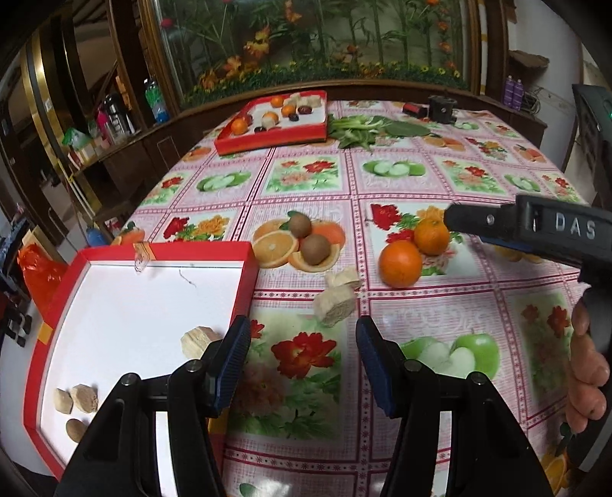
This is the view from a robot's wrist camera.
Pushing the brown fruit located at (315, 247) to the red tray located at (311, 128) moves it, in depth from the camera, farther
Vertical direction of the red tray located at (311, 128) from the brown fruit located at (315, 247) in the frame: up
